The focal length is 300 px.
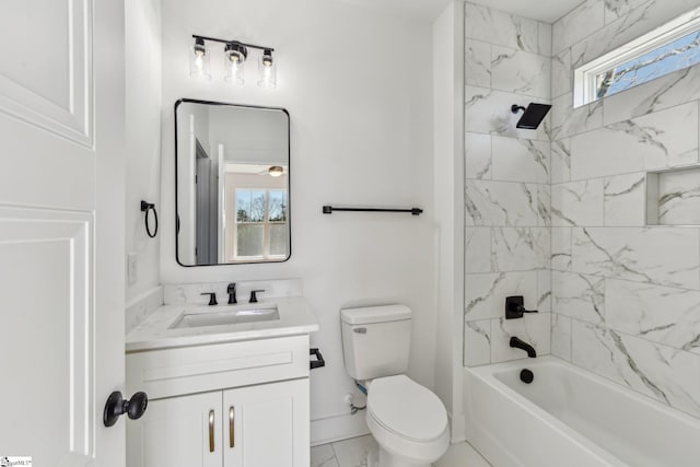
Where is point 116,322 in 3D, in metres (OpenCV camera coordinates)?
(-0.52, 0.20, 0.67)

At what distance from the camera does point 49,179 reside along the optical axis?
1.55 ft

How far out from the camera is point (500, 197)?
1.95 metres

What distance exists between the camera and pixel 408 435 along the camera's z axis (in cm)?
127

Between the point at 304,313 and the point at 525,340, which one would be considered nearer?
the point at 304,313

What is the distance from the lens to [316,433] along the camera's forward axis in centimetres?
181

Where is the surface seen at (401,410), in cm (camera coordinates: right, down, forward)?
(25, 84, 143)

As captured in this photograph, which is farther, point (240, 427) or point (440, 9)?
point (440, 9)

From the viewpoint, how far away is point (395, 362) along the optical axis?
5.92ft

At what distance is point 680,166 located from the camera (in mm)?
1448

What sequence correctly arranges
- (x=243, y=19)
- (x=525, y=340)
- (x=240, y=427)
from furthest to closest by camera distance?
(x=525, y=340) → (x=243, y=19) → (x=240, y=427)

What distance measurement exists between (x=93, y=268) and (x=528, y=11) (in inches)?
103

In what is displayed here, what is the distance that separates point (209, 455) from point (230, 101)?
1678 millimetres

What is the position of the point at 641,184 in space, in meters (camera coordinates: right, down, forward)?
(1.53, -0.26, 1.59)

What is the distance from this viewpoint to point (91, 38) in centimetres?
58

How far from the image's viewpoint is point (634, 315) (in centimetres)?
162

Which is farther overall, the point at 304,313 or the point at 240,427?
the point at 304,313

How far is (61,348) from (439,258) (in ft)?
6.05

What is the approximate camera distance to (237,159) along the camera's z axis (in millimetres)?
1701

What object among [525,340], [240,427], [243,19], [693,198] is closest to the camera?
[240,427]

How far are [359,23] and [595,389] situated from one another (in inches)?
102

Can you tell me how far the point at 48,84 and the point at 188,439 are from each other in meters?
1.22

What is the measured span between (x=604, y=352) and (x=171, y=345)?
225 centimetres
